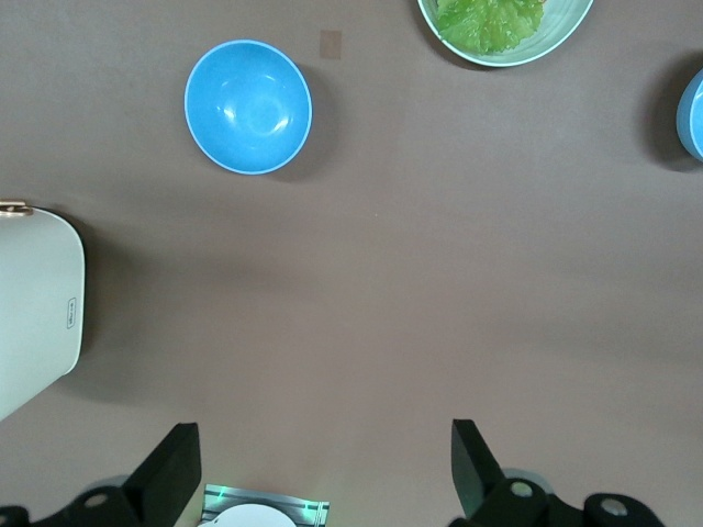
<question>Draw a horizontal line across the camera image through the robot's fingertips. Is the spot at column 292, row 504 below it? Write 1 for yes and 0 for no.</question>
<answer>1</answer>
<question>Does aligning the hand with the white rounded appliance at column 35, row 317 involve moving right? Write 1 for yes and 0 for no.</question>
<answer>0</answer>
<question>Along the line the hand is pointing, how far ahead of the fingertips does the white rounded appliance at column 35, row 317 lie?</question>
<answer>29.2 cm</answer>
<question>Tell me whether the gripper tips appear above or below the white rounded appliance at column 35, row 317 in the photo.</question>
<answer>below</answer>
